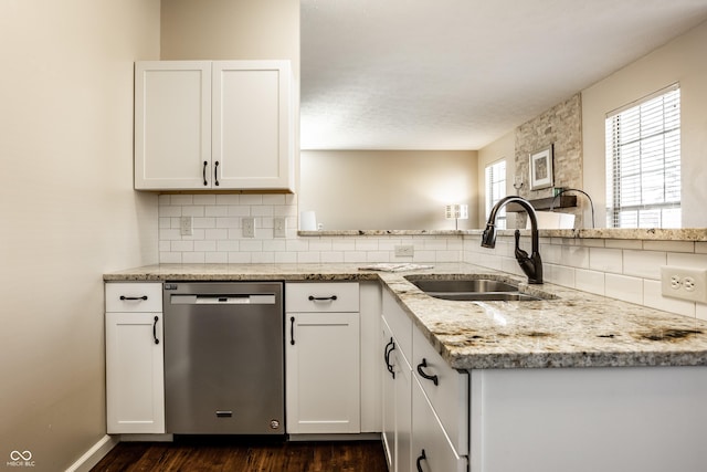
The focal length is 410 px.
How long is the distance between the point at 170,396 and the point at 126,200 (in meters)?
1.05

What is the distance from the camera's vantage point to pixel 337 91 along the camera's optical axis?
16.8ft

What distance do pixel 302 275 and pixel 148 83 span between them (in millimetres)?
1410

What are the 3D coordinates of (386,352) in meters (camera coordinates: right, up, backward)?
(0.13, -0.47, -1.68)

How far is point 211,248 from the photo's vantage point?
260 centimetres

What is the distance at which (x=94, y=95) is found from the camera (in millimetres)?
1937

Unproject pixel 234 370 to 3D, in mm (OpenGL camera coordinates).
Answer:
(-570, -647, -1976)

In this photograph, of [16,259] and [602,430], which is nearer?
[602,430]

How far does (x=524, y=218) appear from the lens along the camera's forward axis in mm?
6445

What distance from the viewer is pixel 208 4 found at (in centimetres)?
261

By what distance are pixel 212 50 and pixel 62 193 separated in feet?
4.53

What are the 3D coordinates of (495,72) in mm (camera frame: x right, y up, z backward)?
(1588, 1829, -4605)

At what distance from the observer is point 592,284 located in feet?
4.39

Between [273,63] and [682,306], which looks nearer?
[682,306]

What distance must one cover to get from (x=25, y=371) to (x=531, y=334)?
1.73 meters

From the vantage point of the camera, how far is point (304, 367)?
6.58 ft

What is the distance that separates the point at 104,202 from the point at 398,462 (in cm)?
177

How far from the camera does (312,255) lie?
2641 millimetres

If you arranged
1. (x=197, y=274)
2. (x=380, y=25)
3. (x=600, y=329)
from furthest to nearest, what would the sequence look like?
(x=380, y=25) → (x=197, y=274) → (x=600, y=329)

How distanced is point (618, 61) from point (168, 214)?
15.1ft

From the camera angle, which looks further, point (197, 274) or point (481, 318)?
point (197, 274)

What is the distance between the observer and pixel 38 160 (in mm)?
1569

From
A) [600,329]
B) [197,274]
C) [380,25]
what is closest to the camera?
[600,329]
